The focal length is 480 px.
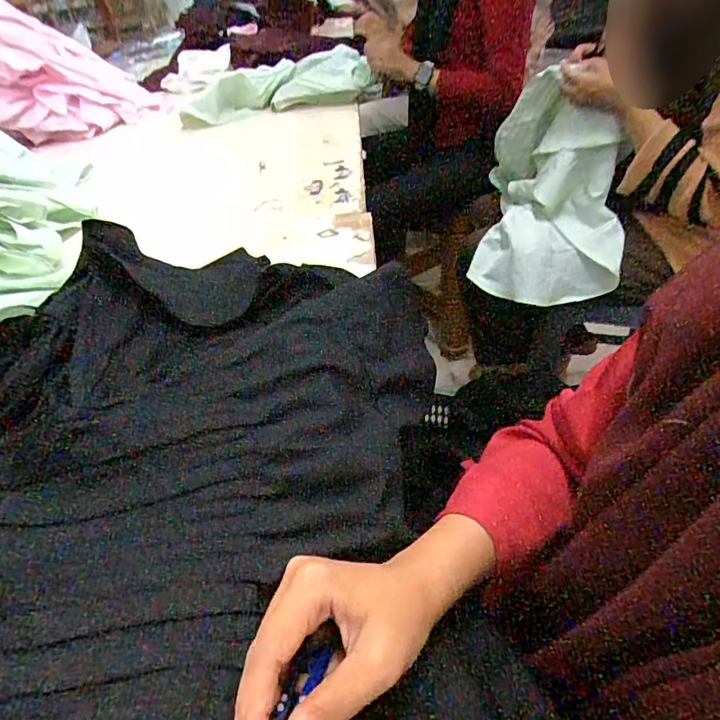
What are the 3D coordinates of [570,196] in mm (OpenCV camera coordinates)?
(407, -318, 937)

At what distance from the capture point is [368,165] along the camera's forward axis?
1078 mm

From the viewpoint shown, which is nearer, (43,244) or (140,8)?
(43,244)

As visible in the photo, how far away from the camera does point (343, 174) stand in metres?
0.887

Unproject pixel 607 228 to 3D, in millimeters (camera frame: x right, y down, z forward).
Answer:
(452, -240, 881)

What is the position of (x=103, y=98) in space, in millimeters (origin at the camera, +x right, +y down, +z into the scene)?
(-642, -656, 1212)

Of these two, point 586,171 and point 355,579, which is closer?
point 355,579

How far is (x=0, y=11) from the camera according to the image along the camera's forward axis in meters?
1.119

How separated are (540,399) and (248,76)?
39.14 inches

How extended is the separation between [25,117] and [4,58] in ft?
0.433

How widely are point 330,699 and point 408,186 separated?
3.822 ft

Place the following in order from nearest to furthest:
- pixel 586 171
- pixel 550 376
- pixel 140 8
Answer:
pixel 586 171 → pixel 550 376 → pixel 140 8

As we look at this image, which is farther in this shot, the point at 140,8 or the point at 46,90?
the point at 140,8

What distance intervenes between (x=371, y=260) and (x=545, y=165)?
0.494 metres

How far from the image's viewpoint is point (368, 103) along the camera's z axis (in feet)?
4.579

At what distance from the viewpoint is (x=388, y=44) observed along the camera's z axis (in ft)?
3.890

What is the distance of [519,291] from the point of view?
0.923 metres

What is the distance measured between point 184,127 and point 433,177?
25.23 inches

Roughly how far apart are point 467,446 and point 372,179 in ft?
2.132

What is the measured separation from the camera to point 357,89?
117.1 centimetres

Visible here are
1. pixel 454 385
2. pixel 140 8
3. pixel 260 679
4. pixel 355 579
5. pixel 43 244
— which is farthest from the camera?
pixel 140 8

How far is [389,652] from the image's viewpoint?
0.725 feet

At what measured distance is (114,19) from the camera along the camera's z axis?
82.06 inches
